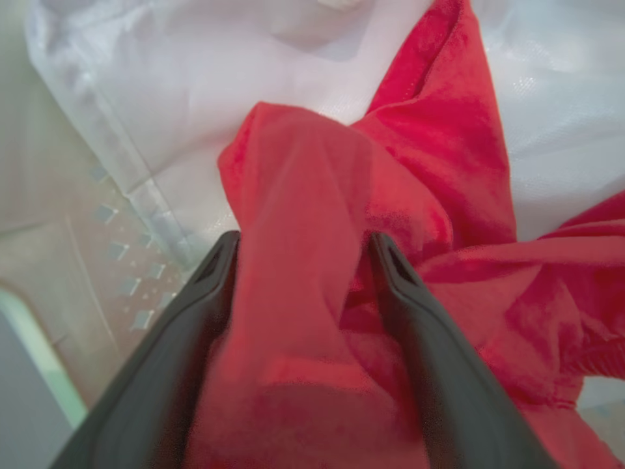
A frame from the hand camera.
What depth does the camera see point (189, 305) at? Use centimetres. That's 7.3 centimeters.
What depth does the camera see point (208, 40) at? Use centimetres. That's 8.8 centimeters.
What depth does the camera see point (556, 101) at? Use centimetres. That's 14.2 centimeters.
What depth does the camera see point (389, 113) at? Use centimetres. That's 13.3 centimeters.
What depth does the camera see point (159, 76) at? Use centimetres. That's 8.5 centimeters.
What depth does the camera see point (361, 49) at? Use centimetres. That's 12.7 centimeters.
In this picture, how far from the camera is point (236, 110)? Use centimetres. Close to 11.1 centimeters.
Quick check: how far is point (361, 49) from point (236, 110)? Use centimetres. approx 5.8 centimeters
